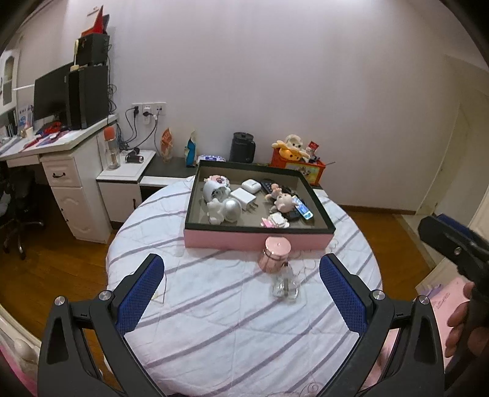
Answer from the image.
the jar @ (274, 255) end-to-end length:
0.066 metres.
